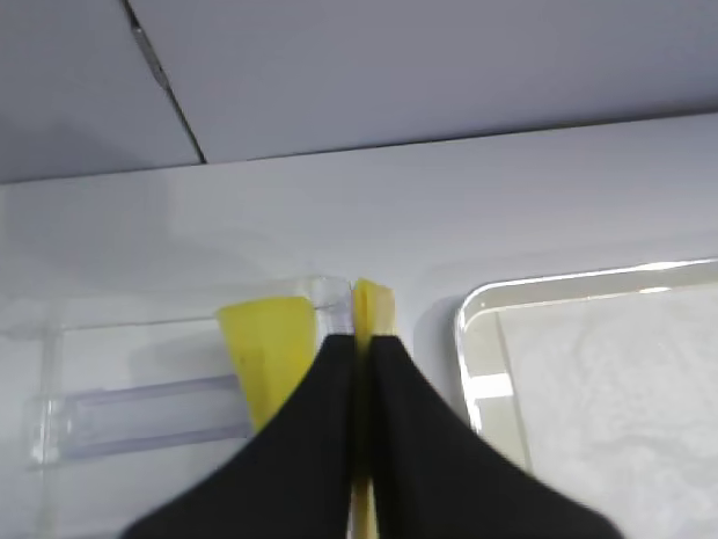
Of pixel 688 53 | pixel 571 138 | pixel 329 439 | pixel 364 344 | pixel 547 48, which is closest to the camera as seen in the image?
pixel 329 439

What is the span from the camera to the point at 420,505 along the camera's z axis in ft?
0.198

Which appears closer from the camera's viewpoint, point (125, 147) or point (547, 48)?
point (547, 48)

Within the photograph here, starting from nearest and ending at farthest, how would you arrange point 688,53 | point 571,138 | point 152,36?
point 152,36
point 688,53
point 571,138

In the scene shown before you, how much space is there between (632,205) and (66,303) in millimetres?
359

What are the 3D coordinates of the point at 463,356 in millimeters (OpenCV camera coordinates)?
(60, 49, 325)

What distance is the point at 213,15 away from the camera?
26.1cm

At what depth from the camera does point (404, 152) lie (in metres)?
0.377

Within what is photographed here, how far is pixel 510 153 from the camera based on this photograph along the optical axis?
1.243ft

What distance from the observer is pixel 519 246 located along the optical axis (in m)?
0.360

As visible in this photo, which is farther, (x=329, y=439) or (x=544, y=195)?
(x=544, y=195)

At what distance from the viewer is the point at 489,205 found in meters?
0.368

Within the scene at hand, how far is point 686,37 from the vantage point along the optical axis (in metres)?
0.323

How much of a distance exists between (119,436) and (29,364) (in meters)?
0.068

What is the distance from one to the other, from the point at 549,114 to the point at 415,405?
1.104ft

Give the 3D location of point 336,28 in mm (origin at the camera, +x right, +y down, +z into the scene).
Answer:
(-11, -120, 279)

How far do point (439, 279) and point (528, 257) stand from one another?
5.9 cm

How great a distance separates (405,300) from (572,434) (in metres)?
0.120

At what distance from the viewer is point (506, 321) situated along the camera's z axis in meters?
0.344

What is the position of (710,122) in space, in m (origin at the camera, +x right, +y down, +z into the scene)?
(0.243, -0.102, 0.391)

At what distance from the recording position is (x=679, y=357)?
1.120ft

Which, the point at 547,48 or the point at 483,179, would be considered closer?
the point at 547,48

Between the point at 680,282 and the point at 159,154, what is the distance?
13.14 inches
